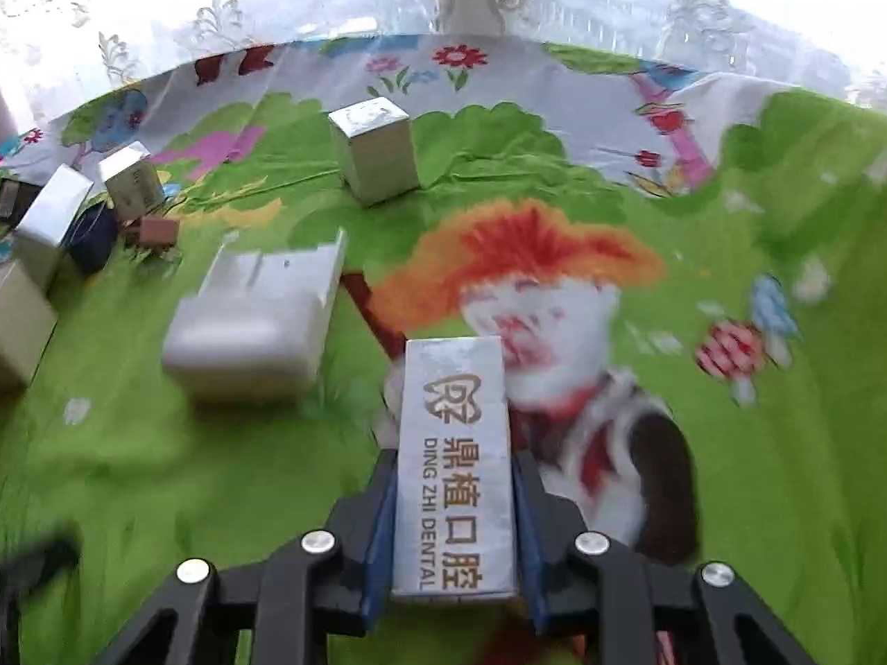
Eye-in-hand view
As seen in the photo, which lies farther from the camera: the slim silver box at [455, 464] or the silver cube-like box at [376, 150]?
I think the silver cube-like box.
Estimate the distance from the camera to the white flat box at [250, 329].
It's about 5 inches away.
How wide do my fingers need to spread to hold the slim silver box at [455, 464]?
Best guess: 1 inch.
